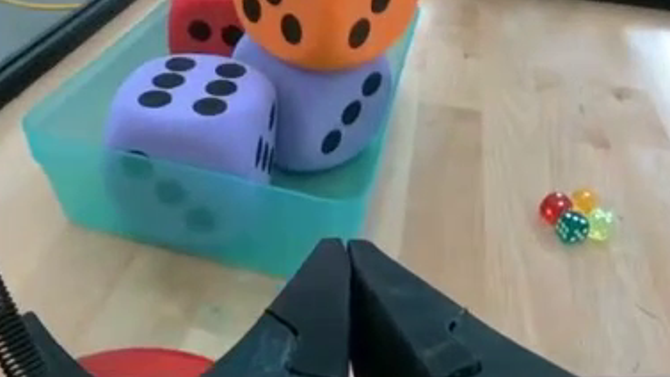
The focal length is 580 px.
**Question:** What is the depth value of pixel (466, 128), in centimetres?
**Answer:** roughly 43.2 cm

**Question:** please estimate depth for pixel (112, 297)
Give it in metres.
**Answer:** roughly 0.287 m

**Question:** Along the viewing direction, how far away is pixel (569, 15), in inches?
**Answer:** roughly 24.3 in

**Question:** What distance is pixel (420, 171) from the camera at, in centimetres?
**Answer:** roughly 38.9 cm

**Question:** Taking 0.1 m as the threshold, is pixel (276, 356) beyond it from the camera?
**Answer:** nope

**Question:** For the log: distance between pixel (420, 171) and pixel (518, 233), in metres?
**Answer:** roughly 0.074 m

